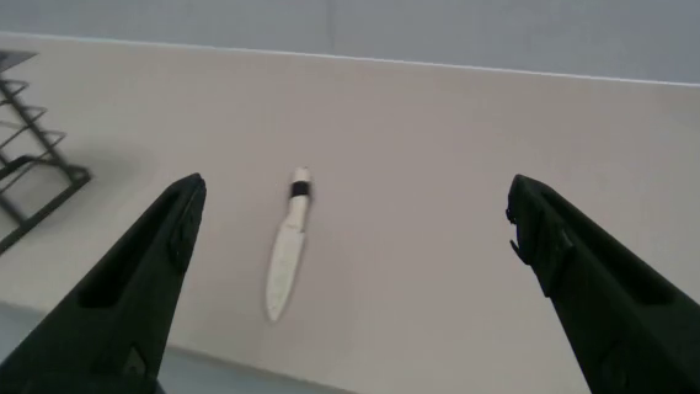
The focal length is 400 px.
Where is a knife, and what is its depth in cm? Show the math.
Location: (288, 253)
Edges: (274, 241), (303, 248)
Size in the image = √((303 − 274)² + (248 − 241)²) = 30 px
Actual size ≈ 3.1 cm
Depth = focal length × actual size ÷ size in the image = 400 × 3.1 ÷ 30 = 41.3 cm
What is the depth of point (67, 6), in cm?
76.4
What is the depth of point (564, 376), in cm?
31.2
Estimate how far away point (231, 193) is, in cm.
47.8
